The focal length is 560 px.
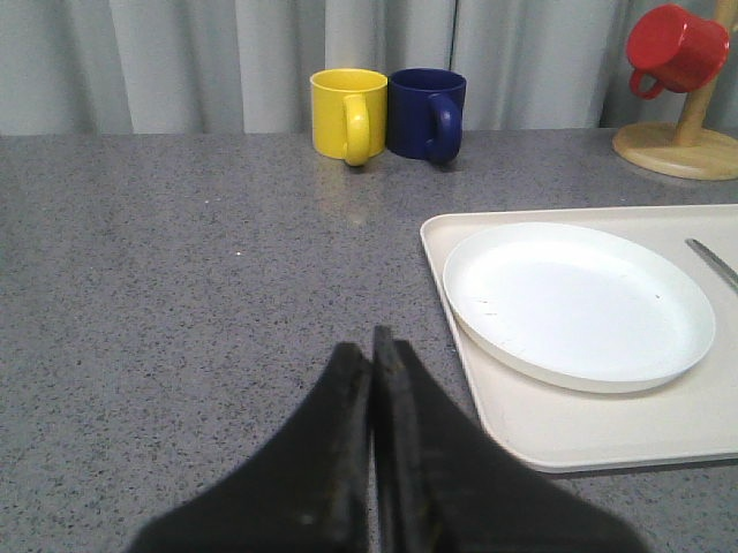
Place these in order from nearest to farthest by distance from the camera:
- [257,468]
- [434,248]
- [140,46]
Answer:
1. [257,468]
2. [434,248]
3. [140,46]

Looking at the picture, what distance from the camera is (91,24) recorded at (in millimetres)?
643

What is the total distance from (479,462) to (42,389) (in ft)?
1.158

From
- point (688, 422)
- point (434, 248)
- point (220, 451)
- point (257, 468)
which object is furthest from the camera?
point (434, 248)

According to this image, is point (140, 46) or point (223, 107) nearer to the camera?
point (140, 46)

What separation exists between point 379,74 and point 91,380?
0.446 metres

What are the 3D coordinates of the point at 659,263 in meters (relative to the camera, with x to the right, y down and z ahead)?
(0.227, 0.010, 0.447)

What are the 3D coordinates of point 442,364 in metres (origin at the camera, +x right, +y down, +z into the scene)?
(0.047, 0.075, 0.370)

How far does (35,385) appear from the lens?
1.152 ft

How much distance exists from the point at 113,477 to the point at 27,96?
1.779 ft

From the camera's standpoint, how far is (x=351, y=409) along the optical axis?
0.090m

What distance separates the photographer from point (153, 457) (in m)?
0.308

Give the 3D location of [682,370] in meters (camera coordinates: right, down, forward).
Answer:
(0.192, 0.074, 0.351)

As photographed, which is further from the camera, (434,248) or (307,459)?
(434,248)

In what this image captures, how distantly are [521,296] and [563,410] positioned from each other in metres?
0.109

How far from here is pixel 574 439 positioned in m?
0.321

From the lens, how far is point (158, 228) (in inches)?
20.02

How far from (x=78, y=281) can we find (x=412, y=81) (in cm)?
42.1

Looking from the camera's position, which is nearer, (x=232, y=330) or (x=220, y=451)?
(x=220, y=451)

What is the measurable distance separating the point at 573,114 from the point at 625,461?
52.3cm

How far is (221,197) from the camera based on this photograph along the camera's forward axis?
561 millimetres

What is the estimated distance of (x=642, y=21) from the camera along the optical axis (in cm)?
57.4

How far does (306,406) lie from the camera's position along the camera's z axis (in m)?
0.092
